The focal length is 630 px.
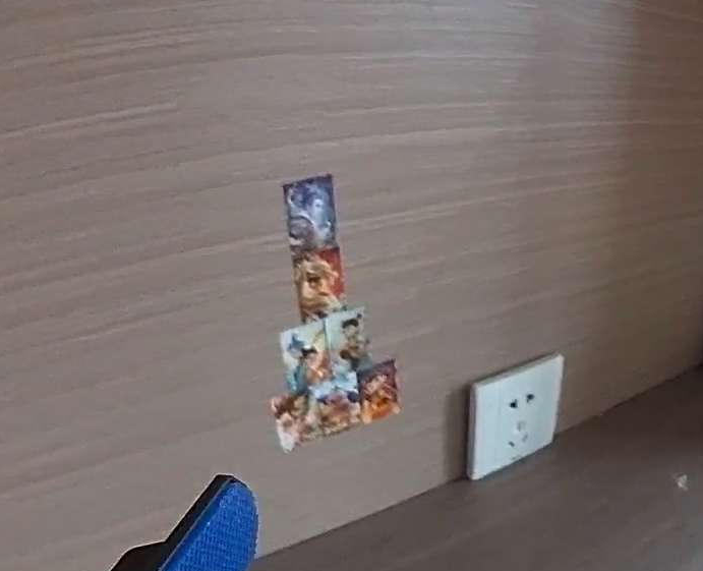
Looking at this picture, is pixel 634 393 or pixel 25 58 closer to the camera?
pixel 25 58

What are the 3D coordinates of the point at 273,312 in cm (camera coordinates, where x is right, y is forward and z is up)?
(-4.3, 34.3, -1.5)

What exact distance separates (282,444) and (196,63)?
22.2cm

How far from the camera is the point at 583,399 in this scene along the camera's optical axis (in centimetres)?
49.2

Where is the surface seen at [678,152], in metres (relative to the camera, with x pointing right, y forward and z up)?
(0.256, 0.444, 0.111)

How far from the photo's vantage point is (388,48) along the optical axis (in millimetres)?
315

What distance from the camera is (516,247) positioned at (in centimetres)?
40.3

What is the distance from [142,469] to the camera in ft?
1.10

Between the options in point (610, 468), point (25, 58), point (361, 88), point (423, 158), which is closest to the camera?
point (25, 58)

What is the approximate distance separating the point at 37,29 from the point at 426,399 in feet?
1.06

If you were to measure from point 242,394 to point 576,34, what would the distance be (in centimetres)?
30.2

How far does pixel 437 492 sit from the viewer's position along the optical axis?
0.44m

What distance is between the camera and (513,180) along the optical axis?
1.255 feet

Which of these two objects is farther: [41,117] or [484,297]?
[484,297]

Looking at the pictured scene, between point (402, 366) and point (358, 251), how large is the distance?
0.09 m

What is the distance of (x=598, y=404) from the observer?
0.51 m

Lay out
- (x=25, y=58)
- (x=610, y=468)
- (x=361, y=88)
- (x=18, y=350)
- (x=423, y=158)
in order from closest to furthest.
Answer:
(x=25, y=58)
(x=18, y=350)
(x=361, y=88)
(x=423, y=158)
(x=610, y=468)

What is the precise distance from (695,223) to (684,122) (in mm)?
99

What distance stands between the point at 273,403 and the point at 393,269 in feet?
0.34

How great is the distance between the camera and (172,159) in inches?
11.40

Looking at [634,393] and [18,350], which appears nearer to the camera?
[18,350]

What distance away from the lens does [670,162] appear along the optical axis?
1.455 feet

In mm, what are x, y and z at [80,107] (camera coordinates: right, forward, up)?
(-127, 261, 80)
